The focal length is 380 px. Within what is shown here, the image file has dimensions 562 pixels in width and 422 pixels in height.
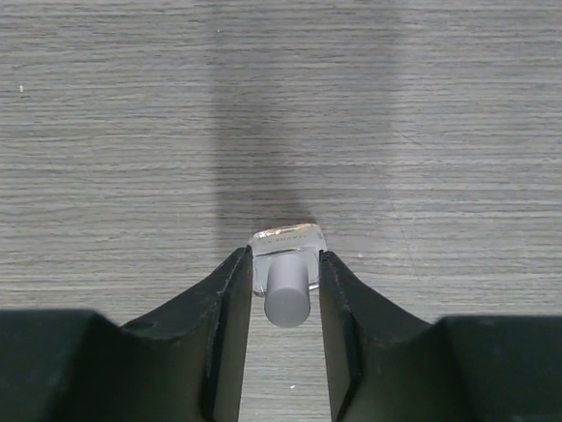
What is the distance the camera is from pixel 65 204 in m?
0.185

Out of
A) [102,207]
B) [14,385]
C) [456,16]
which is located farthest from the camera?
[102,207]

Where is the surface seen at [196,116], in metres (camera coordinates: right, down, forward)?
(-0.039, -0.043, 0.175)

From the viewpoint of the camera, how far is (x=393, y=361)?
4.8 centimetres

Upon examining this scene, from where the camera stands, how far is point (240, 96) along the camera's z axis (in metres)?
0.173

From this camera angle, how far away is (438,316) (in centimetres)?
19.5

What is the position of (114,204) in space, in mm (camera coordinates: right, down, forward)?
(-80, -3, 185)

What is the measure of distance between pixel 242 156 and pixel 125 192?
0.194 feet

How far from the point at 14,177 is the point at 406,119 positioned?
0.188 metres

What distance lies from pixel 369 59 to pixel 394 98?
2.1 cm

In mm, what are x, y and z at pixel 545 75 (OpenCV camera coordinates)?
(121, -62, 169)

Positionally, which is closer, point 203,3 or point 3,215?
point 203,3

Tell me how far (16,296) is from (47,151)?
7.8 cm

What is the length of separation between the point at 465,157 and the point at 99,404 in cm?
18.1

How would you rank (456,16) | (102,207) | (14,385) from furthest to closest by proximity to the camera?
(102,207)
(456,16)
(14,385)

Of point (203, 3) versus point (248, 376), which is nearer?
point (203, 3)

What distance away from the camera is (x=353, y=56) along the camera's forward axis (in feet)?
0.553

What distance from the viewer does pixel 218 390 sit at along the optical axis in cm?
7.6

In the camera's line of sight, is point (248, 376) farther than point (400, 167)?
Yes

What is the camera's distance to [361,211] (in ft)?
0.603

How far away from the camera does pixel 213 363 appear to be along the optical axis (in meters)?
0.072

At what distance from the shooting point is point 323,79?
0.561 feet

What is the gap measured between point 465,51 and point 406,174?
0.060 m
